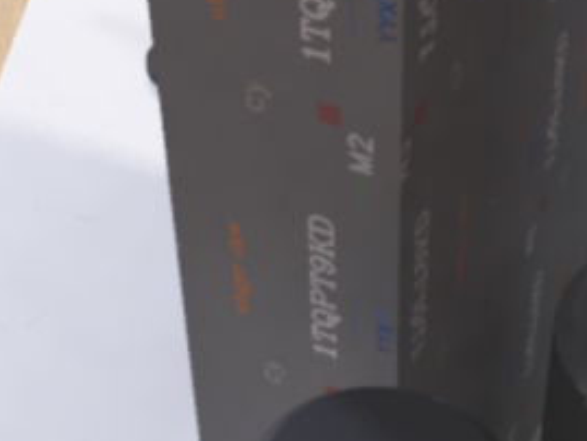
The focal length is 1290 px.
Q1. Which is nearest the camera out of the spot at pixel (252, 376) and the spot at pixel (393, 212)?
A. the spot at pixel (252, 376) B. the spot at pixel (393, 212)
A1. B.

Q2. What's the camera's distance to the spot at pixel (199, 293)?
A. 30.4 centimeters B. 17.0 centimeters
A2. A.

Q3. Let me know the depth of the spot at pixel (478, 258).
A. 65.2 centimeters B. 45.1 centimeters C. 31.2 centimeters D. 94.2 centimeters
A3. C.

